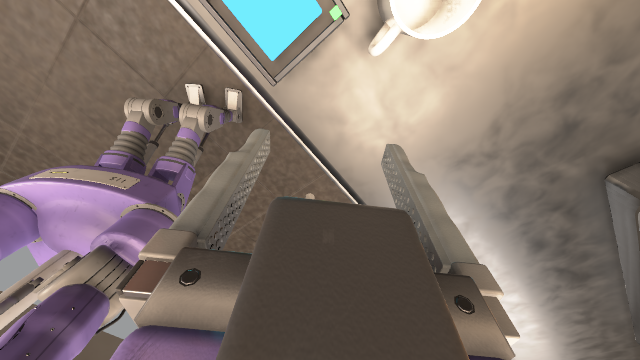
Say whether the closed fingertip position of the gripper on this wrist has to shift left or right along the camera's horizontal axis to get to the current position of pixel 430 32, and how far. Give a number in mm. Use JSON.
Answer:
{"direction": "right", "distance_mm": 114}

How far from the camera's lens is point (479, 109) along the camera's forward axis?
0.365 meters

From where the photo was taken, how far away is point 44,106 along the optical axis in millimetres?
1317

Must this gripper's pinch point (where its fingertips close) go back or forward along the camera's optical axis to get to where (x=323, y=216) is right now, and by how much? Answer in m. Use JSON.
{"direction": "back", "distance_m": 0.120}

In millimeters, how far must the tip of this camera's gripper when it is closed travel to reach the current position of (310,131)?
239

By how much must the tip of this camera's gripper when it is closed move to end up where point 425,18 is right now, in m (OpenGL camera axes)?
(0.130, 0.183, -0.132)

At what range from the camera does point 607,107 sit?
355 millimetres

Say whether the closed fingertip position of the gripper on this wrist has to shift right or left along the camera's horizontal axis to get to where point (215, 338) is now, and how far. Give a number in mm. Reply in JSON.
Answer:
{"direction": "left", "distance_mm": 26}

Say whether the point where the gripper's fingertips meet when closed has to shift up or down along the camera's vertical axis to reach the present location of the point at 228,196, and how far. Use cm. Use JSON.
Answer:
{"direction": "down", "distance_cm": 3.0}

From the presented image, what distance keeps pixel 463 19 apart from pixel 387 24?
90 millimetres

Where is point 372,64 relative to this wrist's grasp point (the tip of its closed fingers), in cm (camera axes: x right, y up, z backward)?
(7.0, 14.3, -17.0)

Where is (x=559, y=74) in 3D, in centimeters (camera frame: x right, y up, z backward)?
(34.1, 15.0, -33.3)

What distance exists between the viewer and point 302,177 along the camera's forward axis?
4.940 feet

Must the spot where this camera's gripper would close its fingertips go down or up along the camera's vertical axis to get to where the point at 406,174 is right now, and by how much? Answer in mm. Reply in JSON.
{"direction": "down", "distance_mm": 20}

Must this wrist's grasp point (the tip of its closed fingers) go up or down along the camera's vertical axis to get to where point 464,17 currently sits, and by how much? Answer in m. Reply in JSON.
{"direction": "up", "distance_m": 0.136}

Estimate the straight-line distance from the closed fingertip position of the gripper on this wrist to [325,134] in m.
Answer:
0.239

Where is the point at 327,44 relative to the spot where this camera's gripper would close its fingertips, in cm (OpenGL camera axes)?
(0.5, 16.5, -15.8)

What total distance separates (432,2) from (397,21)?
0.105 m

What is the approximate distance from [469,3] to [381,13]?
0.313 feet

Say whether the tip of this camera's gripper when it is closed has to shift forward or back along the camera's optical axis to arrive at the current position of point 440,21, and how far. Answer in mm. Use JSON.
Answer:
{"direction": "forward", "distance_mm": 102}
